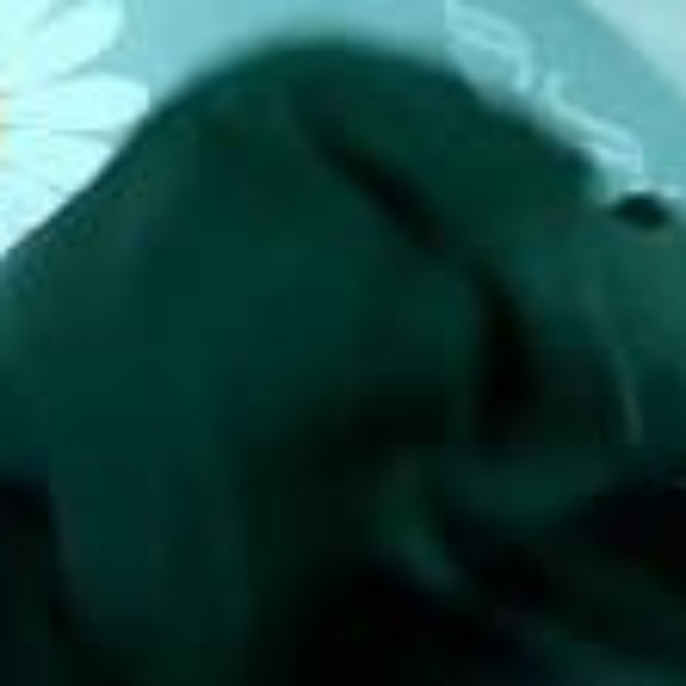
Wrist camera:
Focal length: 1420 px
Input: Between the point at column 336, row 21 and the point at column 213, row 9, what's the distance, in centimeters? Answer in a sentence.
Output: The direct distance between the point at column 336, row 21 and the point at column 213, row 9 works out to 3.3 centimeters.
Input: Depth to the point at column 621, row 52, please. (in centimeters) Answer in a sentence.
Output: The point at column 621, row 52 has a depth from the camera of 32.2 centimeters.
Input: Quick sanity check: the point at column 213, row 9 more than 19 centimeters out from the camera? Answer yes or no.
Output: yes
